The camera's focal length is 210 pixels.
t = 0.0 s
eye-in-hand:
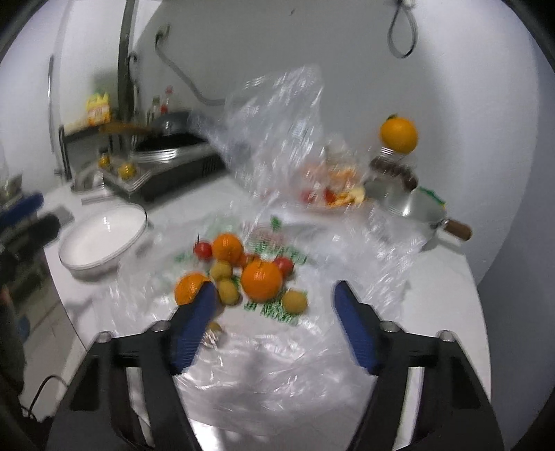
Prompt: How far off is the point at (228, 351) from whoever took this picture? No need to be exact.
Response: 7 inches.

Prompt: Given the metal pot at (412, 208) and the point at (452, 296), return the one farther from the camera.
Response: The metal pot at (412, 208).

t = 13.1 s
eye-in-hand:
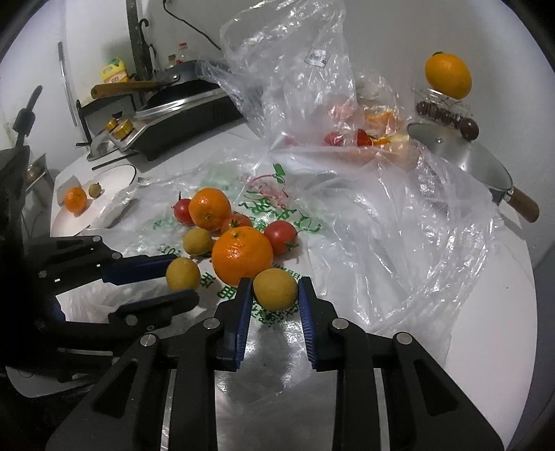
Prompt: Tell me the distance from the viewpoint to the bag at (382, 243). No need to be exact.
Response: 5 inches.

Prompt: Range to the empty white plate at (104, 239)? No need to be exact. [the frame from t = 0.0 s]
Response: 11 inches.

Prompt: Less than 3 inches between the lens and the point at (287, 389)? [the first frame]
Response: No.

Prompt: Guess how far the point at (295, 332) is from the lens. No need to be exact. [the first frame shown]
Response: 8 inches.

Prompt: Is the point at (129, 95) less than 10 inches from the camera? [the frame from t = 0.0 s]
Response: No.

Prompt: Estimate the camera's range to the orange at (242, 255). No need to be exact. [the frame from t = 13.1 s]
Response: 6 inches.

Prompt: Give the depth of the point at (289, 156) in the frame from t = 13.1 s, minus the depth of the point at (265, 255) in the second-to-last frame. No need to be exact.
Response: -4 inches.

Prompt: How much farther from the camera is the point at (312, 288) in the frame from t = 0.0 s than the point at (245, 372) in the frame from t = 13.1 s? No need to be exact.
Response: 5 inches.

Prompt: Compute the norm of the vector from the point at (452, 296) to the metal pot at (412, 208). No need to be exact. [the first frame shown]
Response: 6 inches.

